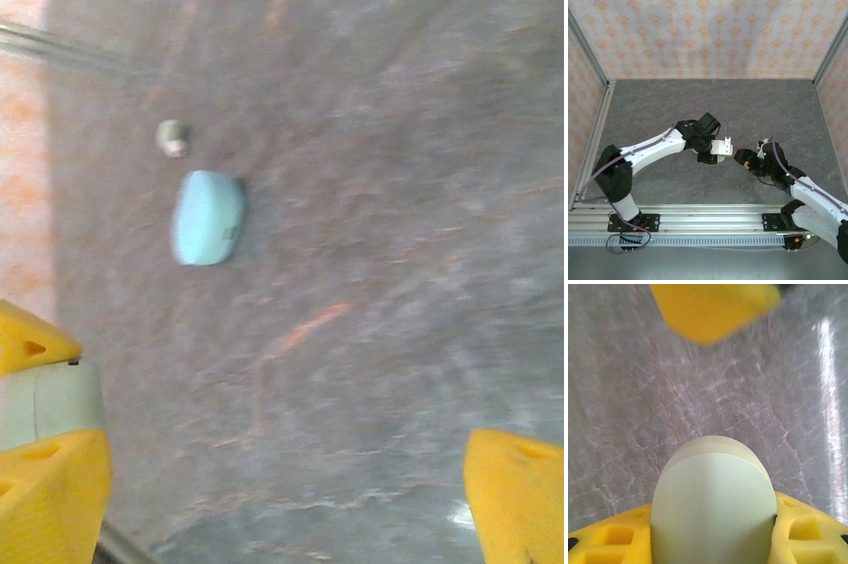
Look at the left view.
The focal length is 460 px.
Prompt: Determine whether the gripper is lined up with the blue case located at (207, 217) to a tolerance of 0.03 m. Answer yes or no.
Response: no

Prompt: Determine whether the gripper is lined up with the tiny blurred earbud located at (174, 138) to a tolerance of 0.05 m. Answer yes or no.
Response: no

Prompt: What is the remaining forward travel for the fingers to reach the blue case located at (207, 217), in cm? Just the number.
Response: 18.6

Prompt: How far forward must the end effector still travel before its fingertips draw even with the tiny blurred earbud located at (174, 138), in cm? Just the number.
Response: 27.6

